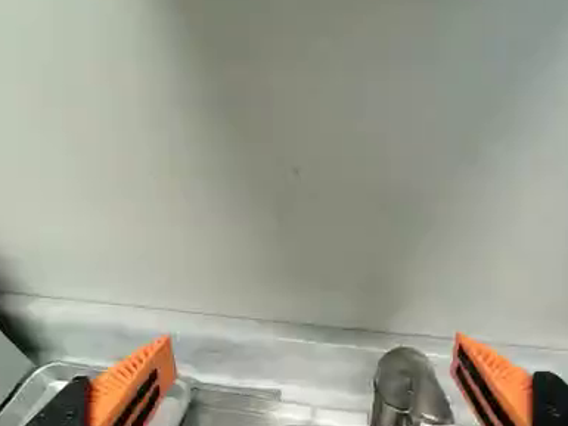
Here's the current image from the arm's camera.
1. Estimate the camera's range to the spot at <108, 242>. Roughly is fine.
Around 41 cm.
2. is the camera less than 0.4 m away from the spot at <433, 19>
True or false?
true
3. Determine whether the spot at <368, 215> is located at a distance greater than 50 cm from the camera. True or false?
false
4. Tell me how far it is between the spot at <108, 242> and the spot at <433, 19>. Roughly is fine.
Around 37 cm.
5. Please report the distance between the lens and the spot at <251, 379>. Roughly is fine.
Around 45 cm.
